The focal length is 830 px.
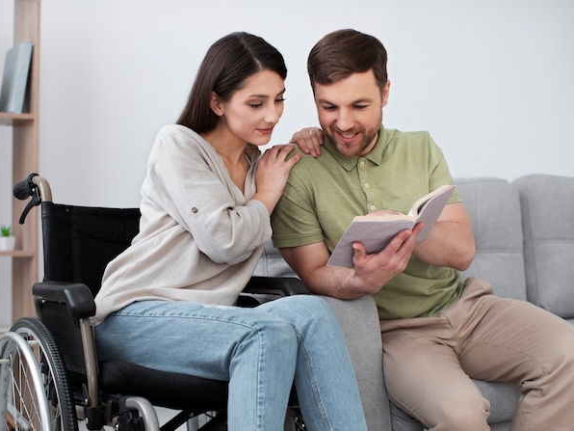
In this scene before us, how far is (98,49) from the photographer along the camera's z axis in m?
3.26

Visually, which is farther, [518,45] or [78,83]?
[518,45]

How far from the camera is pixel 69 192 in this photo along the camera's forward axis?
3214 millimetres

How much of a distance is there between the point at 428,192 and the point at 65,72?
5.65ft

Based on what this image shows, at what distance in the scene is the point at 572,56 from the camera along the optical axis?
13.0ft

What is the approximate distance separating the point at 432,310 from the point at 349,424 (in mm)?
637

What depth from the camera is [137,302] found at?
1736 mm

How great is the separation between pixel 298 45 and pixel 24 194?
1.83 m

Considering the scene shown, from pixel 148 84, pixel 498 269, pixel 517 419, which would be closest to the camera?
pixel 517 419

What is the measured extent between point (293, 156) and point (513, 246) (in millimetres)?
1093

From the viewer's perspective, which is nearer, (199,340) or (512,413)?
(199,340)

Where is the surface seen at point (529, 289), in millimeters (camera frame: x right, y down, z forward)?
(841, 258, 2874)

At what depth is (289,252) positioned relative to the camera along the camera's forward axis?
209 cm

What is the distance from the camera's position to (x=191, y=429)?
2.21m

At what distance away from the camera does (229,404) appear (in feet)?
4.86

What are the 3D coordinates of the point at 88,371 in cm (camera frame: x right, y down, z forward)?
(-40, 31, 164)

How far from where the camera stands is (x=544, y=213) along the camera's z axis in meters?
2.91

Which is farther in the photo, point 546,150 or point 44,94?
point 546,150

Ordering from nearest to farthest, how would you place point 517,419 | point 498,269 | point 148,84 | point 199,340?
point 199,340
point 517,419
point 498,269
point 148,84

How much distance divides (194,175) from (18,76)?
146 centimetres

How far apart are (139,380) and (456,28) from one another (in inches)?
105

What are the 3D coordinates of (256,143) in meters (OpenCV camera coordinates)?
(-0.07, -0.17, 1.93)

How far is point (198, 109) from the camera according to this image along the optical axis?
1.93m
